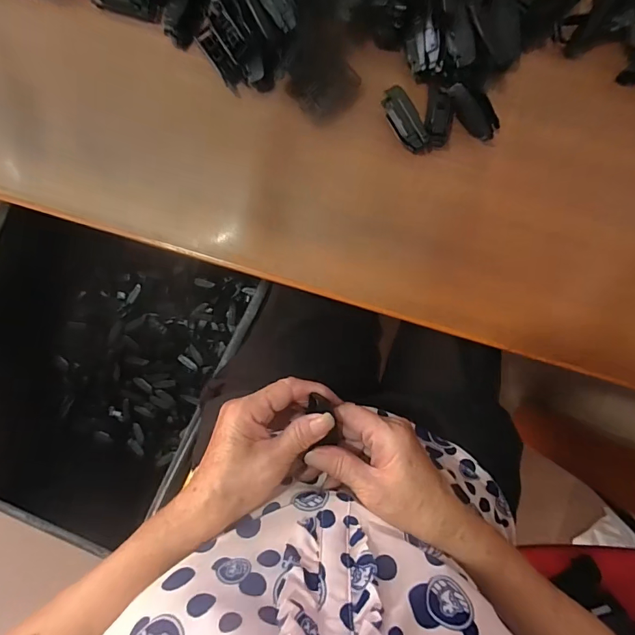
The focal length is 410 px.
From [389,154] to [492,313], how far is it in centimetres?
15.0

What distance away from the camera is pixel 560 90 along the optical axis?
32.0 centimetres

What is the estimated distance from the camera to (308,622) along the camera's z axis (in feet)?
0.717

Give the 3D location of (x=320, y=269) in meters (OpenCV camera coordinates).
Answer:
(0.002, -0.039, 0.332)

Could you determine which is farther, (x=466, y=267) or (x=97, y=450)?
(x=97, y=450)

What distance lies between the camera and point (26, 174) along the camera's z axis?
1.059 feet

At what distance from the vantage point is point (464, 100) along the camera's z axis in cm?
29.8

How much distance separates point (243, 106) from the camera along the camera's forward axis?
1.059 feet

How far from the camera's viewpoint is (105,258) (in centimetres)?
85.1

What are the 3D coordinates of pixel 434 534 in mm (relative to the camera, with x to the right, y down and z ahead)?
(82, 153, 288)

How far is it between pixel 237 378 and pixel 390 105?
1.064 ft

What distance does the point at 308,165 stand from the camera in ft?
1.053

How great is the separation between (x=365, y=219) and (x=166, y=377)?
707mm

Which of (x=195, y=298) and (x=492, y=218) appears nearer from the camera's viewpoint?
(x=492, y=218)

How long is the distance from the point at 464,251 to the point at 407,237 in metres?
0.045

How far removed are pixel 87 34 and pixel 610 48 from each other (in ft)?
1.353

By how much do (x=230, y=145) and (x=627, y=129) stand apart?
318 millimetres

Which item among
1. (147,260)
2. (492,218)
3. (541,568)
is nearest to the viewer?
(492,218)

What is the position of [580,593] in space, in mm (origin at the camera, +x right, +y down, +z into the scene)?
(410, 430, 636)

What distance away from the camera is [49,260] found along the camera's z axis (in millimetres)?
827

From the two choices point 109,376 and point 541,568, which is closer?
point 541,568

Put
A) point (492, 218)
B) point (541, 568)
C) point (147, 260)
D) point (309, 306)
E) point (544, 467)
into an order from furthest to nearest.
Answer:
point (544, 467), point (147, 260), point (541, 568), point (309, 306), point (492, 218)

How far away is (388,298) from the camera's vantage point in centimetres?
33.2
